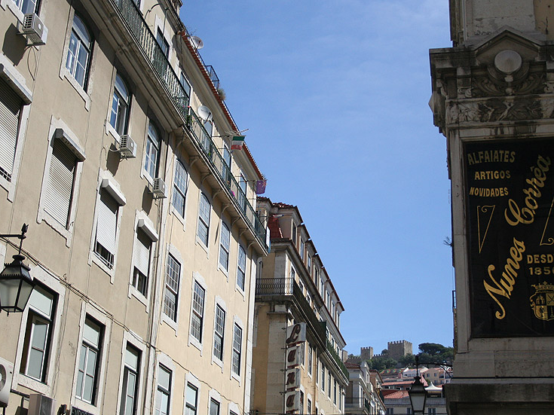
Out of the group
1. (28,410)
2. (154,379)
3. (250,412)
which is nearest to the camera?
(28,410)

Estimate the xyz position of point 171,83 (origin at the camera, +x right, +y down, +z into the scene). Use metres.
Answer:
(-3.09, -3.65, 22.36)

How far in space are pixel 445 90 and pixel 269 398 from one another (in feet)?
82.6

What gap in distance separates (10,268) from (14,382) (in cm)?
345

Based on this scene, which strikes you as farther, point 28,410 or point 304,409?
point 304,409

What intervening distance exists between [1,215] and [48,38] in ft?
13.5

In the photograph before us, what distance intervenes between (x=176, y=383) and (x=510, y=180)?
12.2 metres

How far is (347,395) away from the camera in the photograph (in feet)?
209

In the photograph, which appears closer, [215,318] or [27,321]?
[27,321]

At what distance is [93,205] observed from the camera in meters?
17.3

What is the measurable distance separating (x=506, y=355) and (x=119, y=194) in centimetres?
1024

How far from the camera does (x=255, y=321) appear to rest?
124ft

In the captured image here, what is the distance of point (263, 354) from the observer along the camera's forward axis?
121ft

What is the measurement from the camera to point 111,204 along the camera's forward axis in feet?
60.2

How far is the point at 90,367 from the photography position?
16760 mm

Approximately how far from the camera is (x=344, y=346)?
59250 millimetres

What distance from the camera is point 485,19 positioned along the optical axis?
46.9 ft

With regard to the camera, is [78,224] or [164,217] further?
[164,217]

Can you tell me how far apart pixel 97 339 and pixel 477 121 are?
9.69m

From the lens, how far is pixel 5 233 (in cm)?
1365

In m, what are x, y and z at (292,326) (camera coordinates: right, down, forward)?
(0.77, 5.82, 37.02)

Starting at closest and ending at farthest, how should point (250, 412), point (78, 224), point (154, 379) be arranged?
point (78, 224) → point (154, 379) → point (250, 412)

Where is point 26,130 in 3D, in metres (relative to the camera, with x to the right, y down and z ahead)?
(-4.75, -1.46, 14.50)
